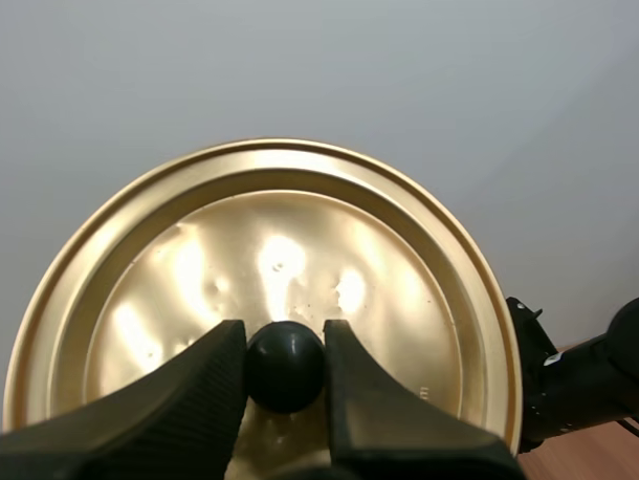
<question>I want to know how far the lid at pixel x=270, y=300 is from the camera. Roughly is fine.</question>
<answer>Maybe 6 in.</answer>
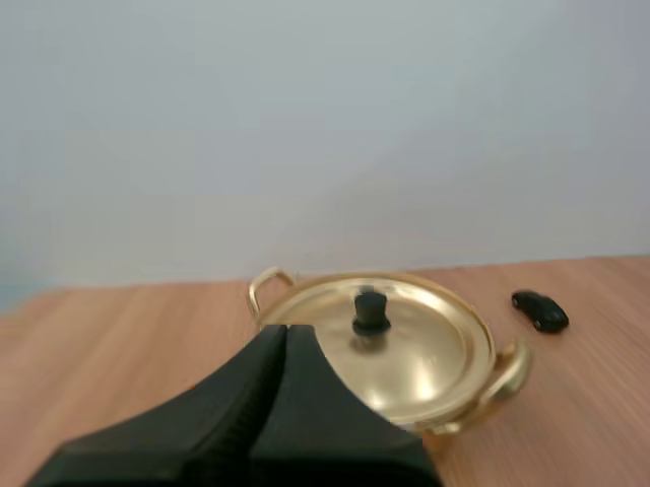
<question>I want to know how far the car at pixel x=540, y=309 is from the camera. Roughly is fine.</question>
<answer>Maybe 16 in.</answer>
